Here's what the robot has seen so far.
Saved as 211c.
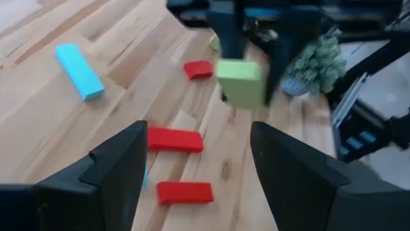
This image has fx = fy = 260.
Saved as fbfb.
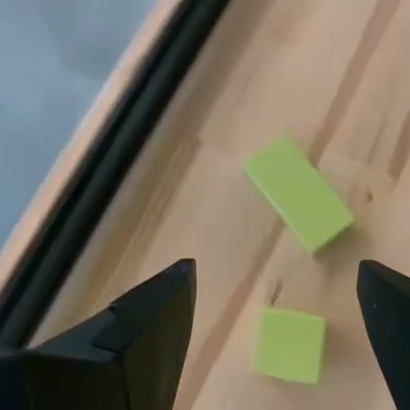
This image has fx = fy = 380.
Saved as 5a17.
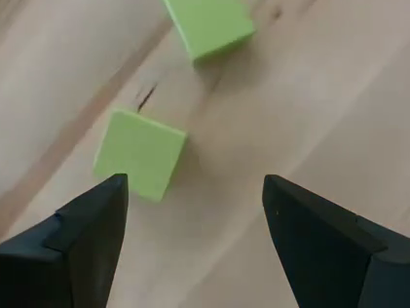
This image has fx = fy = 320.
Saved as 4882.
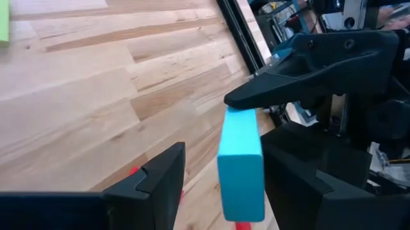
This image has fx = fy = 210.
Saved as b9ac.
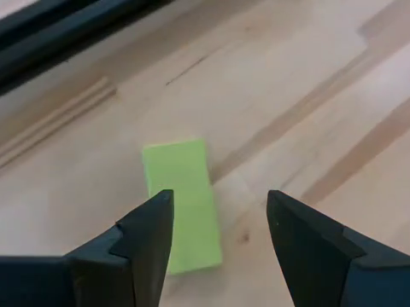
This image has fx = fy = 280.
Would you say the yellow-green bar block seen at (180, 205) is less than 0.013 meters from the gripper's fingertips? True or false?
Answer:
False.
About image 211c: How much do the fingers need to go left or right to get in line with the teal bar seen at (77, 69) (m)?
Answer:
left: 0.155
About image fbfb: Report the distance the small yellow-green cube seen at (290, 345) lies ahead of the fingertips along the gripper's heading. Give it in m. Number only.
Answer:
0.042
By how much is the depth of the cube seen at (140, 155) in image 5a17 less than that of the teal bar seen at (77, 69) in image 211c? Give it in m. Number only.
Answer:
0.246
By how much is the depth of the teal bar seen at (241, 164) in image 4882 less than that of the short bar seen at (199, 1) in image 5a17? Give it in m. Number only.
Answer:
0.055
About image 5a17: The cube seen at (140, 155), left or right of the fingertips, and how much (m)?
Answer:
left: 0.023
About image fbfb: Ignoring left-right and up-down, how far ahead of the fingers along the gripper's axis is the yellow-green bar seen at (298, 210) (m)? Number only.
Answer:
0.089
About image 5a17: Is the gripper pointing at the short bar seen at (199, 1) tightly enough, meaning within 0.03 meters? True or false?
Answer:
False.
